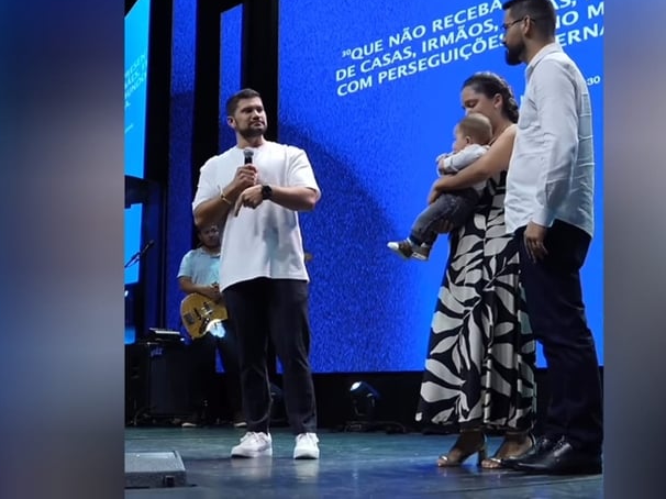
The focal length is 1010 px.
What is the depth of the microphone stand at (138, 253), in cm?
797.1
